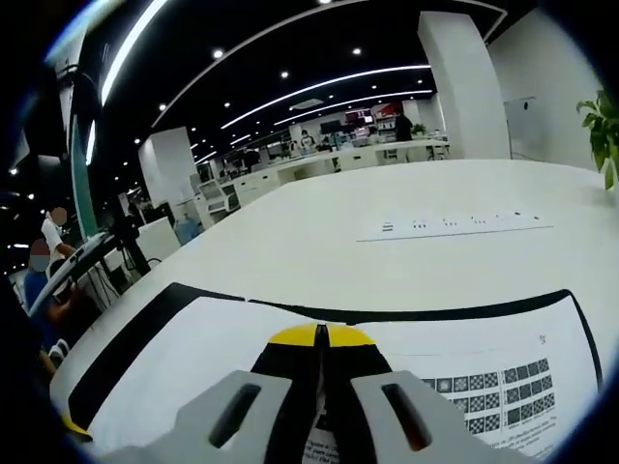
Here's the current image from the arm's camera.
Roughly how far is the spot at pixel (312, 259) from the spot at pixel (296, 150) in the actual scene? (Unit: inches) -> Approximately 218 in.
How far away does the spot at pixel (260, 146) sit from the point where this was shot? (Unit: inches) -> The camera is 209 in from the spot at pixel (260, 146).
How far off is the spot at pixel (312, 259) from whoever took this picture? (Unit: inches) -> The spot at pixel (312, 259) sits about 9 in away.
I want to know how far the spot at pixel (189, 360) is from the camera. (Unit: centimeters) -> About 12 cm from the camera.
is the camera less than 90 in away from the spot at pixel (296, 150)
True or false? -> False
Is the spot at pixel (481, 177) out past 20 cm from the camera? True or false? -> True
